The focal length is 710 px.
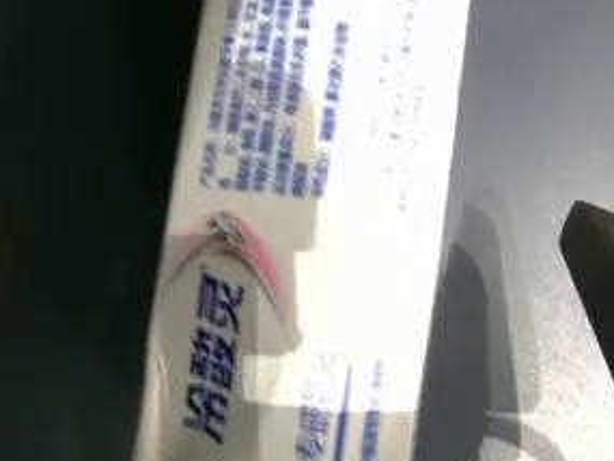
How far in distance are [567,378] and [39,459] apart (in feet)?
0.40

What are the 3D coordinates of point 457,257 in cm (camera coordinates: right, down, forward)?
(3.2, 0.6, 15.5)

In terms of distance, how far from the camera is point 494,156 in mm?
156

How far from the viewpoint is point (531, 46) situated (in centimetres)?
15.9

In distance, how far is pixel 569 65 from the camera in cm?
15.8

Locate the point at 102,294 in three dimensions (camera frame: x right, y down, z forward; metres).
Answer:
(-0.050, 0.016, 0.170)

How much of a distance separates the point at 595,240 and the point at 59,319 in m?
0.12

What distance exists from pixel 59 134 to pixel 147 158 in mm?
23

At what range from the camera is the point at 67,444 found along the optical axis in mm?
166

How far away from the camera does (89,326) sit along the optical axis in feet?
0.55

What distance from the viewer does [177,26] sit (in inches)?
6.83

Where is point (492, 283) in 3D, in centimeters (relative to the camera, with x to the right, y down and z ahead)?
(3.9, 1.1, 15.4)

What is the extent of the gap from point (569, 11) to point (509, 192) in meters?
0.04

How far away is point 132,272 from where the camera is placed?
0.17 meters

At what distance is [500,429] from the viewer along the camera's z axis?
152mm

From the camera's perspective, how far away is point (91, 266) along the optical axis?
0.17m
